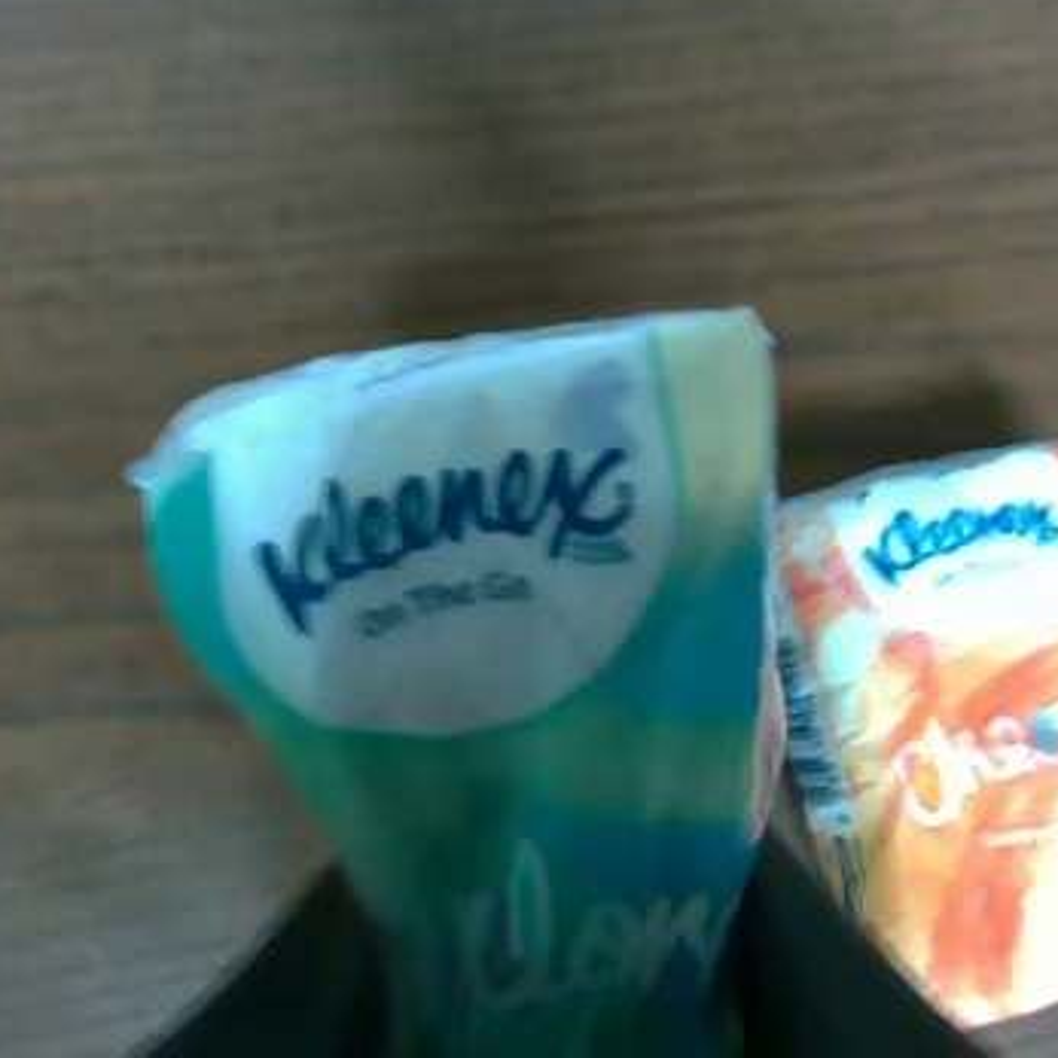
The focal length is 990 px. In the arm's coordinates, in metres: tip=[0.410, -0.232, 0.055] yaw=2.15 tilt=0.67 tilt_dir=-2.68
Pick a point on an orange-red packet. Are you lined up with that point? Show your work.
Orange-red packet: pixel (1007, 757)
Going straight down, the gripper lands at: (547, 860)
Gap right in the image ≈ 0.065 m
Gap up in the image ≈ 0.009 m
Image right, in the arm's axes = (cos(yaw), sin(yaw)) = (cos(2.15), sin(2.15)) = (-0.547, 0.837)
Image up, in the arm's axes = (-sin(yaw), cos(yaw)) = (-0.837, -0.547)
Move = gap right × image right + gap up × image up = 0.065 × (-0.547, 0.837) + 0.009 × (-0.837, -0.547) = (-0.043, 0.049) m
Goal = tip + move = (0.410, -0.232) + (-0.043, 0.049) = (0.367, -0.183) m
Length of the move = √((-0.043)² + 0.049²) = 0.065 m
Lined up (within 0.02 m)? 0.065 ≥ 0.02, so no
